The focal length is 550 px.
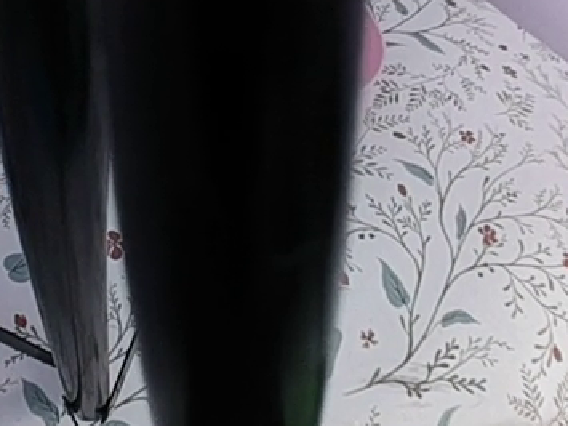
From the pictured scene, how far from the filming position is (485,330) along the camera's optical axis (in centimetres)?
31.4

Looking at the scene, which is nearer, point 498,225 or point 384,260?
point 384,260

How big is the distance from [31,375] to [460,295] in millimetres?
245

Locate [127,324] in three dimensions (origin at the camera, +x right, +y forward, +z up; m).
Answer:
(-0.077, 0.260, -0.056)

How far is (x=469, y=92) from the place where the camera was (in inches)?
17.54

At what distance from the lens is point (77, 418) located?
22.9 cm

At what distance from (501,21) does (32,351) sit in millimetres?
541

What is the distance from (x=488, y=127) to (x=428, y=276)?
0.17 m

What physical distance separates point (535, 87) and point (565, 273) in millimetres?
208

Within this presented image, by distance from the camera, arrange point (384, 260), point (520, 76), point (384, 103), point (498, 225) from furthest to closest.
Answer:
point (520, 76)
point (384, 103)
point (498, 225)
point (384, 260)

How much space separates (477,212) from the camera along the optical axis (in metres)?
0.37

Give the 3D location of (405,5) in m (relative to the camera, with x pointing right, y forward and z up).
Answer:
(0.122, 0.500, 0.200)

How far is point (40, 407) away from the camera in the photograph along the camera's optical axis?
8.90 inches

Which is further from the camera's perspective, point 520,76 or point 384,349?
point 520,76

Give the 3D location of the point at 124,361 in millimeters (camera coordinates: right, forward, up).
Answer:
(-76, 250, -73)

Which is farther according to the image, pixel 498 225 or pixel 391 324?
pixel 498 225

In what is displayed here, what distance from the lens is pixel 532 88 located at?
47.7cm

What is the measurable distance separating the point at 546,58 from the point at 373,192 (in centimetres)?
31.7

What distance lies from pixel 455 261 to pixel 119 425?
22.1 centimetres

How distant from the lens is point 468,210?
0.36 meters

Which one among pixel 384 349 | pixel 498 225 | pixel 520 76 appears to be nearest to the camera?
pixel 384 349

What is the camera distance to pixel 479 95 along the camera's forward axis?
445 millimetres

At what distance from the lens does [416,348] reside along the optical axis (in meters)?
0.30
